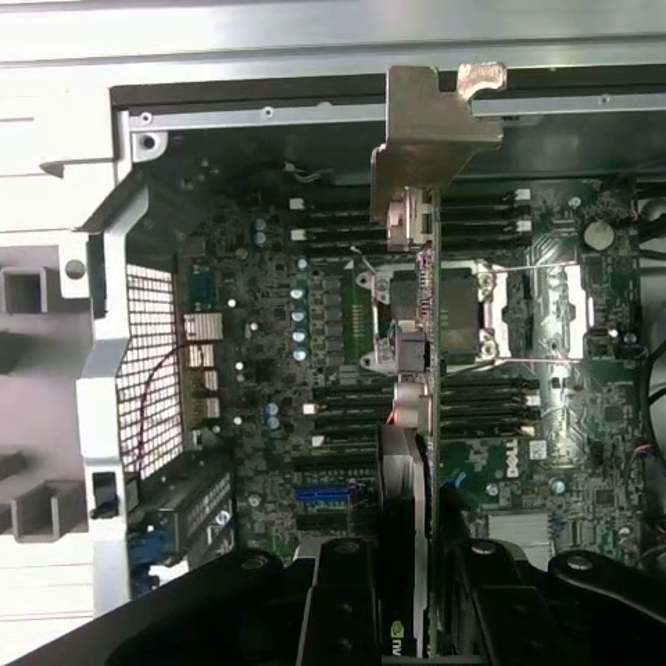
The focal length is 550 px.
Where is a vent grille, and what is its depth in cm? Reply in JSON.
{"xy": [151, 287], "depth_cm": 30.2}
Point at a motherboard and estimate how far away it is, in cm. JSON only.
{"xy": [296, 287], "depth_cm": 36.4}
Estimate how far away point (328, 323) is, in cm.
37.1
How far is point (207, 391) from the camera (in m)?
0.36
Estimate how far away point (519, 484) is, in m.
0.38
